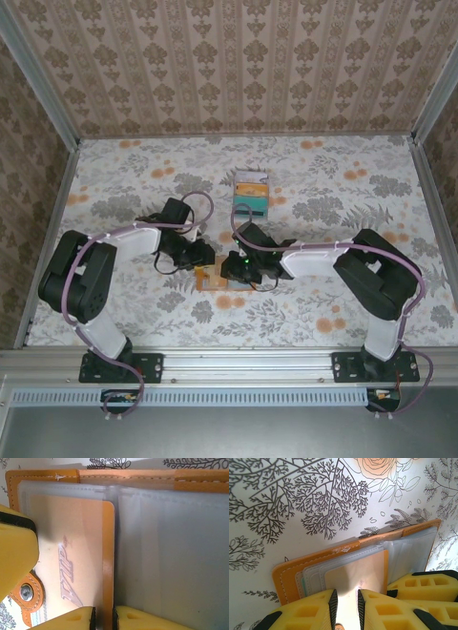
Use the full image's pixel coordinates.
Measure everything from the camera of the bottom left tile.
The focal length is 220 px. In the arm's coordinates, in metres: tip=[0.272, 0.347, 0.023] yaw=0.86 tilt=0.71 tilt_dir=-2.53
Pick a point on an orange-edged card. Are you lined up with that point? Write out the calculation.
Orange-edged card: at (72, 539)
Spot straight below the gripper: (104, 615)
Offset right in the picture ≈ -0.017 m
Offset up in the picture ≈ 0.032 m
Picture right, in the arm's axes = (cos(yaw), sin(yaw)) = (cos(0.86), sin(0.86)) = (0.652, 0.758)
Picture up, in the arm's axes = (-sin(yaw), cos(yaw)) = (-0.758, 0.652)
Move = offset right × picture right + offset up × picture up = -0.017 × (0.652, 0.758) + 0.032 × (-0.758, 0.652) = (-0.035, 0.008) m
New position = tip + move = (0.272, 0.347) + (-0.035, 0.008) = (0.237, 0.355) m
Distance to move = √((-0.035)² + 0.008²) = 0.036 m
Lined up (within 0.02 m)? 0.036 ≥ 0.02, so no
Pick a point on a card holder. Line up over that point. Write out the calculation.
Card holder: at (155, 475)
Spot straight below the gripper: (104, 615)
Offset right in the picture ≈ 0.019 m
Offset up in the picture ≈ 0.059 m
Picture right, in the arm's axes = (cos(yaw), sin(yaw)) = (cos(0.86), sin(0.86)) = (0.652, 0.758)
Picture up, in the arm's axes = (-sin(yaw), cos(yaw)) = (-0.758, 0.652)
Move = offset right × picture right + offset up × picture up = 0.019 × (0.652, 0.758) + 0.059 × (-0.758, 0.652) = (-0.032, 0.053) m
New position = tip + move = (0.272, 0.347) + (-0.032, 0.053) = (0.240, 0.400) m
Distance to move = √((-0.032)² + 0.053²) = 0.062 m
Lined up before moving (within 0.02 m)? 0.062 ≥ 0.02, so no
